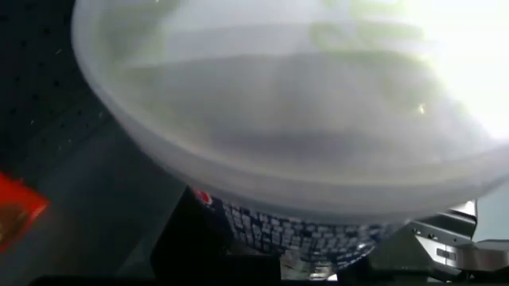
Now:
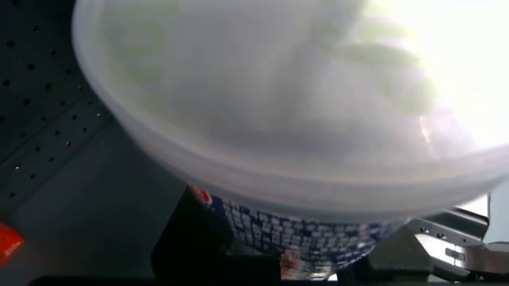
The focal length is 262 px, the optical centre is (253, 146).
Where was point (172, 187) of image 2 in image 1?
[167, 178]
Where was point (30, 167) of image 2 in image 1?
[36, 157]
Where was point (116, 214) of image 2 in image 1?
[113, 202]
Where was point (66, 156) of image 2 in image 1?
[69, 150]
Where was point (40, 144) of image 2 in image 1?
[45, 136]
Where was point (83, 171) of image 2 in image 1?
[84, 163]
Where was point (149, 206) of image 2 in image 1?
[144, 194]
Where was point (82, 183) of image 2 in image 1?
[83, 173]
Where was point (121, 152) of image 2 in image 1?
[120, 146]
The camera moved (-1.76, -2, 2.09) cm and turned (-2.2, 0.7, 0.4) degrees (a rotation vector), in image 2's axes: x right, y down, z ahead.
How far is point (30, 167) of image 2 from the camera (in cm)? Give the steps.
Same point in image 1: (36, 157)
Lens distortion: small
Corrected for the turn = (36, 157) rotated by (2.2, -0.7, -0.4) degrees = (31, 149)
Shift in y = 149 - 167 = -18 px
Pixels from centre = 149 - 146 = 3 px
Depth = (focal length * move down - pixels from centre * move ahead) / shift = (262 * (-2) - 3 * 2.09) / (-18) = (-524 - 6.27) / (-18) = -530.27 / (-18) = 29.5 cm
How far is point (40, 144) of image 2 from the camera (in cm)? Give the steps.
Same point in image 1: (45, 136)
Lens distortion: small
Corrected for the turn = (45, 136) rotated by (2.2, -0.7, -0.4) degrees = (39, 127)
Shift in y = 127 - 144 = -17 px
Pixels from centre = 127 - 146 = -19 px
Depth = (focal length * move down - pixels from centre * move ahead) / shift = (262 * (-2) - (-19) * 2.09) / (-17) = (-524 - (-39.71)) / (-17) = -484.29 / (-17) = 28.5 cm
